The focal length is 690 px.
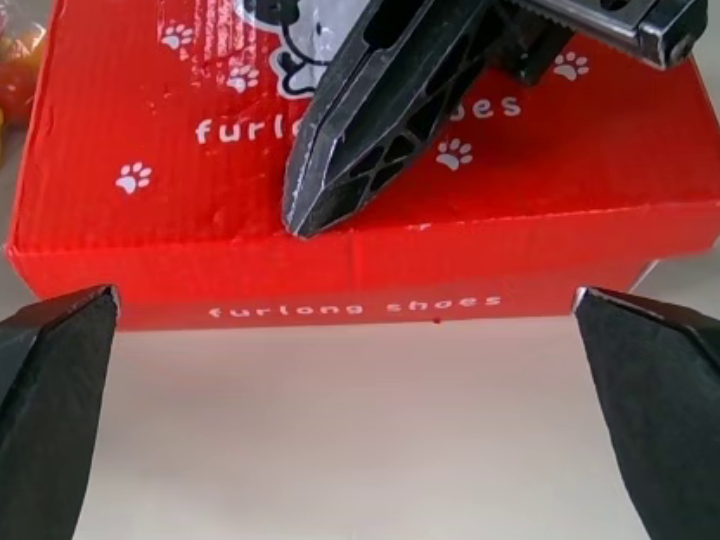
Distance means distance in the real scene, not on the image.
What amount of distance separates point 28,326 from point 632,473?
78 millimetres

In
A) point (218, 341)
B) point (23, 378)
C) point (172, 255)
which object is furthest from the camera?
point (218, 341)

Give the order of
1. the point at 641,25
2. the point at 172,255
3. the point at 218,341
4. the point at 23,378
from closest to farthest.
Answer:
the point at 23,378
the point at 641,25
the point at 172,255
the point at 218,341

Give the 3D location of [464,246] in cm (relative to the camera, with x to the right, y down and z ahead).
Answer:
(3.0, -0.7, 20.1)

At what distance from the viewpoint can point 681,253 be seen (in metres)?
0.212

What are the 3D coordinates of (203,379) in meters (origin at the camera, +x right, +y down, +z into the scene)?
(-0.058, 0.040, 0.246)

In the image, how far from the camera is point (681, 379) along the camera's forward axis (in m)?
0.082

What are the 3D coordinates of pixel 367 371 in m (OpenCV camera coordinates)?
(0.002, 0.036, 0.246)

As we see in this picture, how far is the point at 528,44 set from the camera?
0.617 ft

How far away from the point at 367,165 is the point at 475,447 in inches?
4.30

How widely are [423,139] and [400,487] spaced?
11.5 centimetres

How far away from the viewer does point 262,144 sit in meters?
0.206

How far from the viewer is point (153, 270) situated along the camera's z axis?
0.668 feet

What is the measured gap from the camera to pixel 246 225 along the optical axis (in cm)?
19.2

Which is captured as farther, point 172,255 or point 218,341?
point 218,341

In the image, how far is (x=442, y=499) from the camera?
224 mm

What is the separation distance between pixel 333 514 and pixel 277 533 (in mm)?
19

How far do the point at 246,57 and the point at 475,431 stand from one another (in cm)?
14.7

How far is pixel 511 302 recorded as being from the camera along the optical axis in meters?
0.240

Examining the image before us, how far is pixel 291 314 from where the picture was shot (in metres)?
0.241

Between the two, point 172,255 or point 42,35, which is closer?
point 172,255

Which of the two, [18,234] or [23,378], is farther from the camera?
[18,234]

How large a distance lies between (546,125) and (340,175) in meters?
0.070
